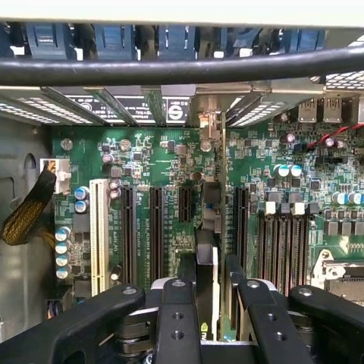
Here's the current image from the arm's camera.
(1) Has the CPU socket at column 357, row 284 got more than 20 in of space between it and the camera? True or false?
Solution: False
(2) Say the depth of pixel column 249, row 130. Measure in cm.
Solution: 21.9
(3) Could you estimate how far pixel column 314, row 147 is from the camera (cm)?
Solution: 20.1
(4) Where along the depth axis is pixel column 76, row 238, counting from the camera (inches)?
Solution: 8.6
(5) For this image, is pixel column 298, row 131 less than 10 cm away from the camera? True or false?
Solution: False
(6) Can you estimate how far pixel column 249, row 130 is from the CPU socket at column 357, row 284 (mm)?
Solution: 146
